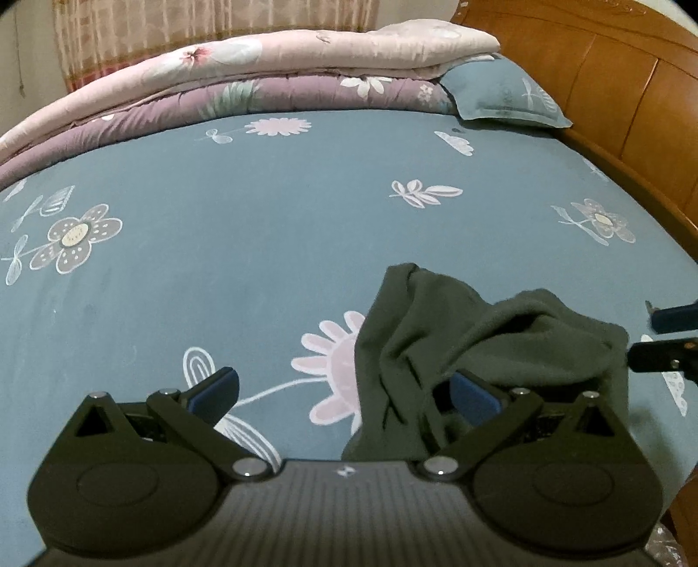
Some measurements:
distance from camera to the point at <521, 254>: 0.387 m.
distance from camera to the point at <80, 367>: 0.231 m.
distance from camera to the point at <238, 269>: 0.333 m.
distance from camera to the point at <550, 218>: 0.465 m.
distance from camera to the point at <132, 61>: 1.419 m.
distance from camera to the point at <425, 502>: 0.050 m.
